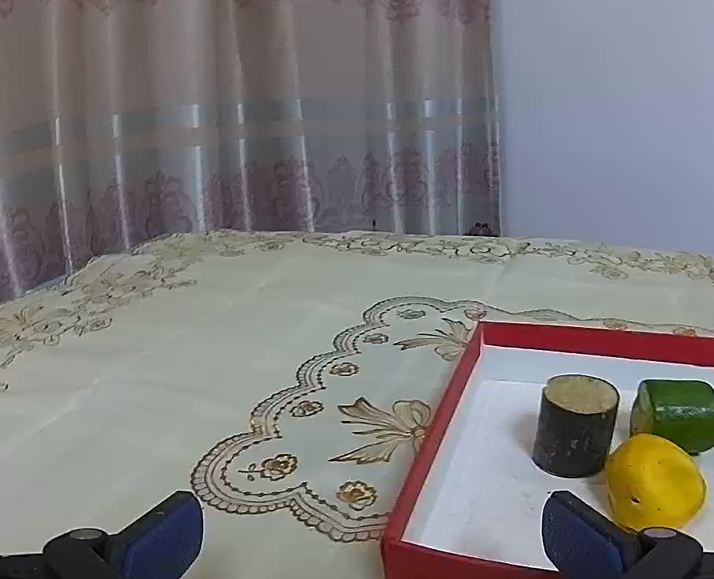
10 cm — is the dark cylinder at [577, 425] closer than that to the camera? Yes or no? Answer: No
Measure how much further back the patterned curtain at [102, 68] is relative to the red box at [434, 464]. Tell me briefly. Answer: About 60.6 cm.
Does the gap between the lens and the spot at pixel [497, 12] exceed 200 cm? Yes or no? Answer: No
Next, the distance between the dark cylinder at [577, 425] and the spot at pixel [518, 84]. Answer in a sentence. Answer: I'd say 123.1 cm.
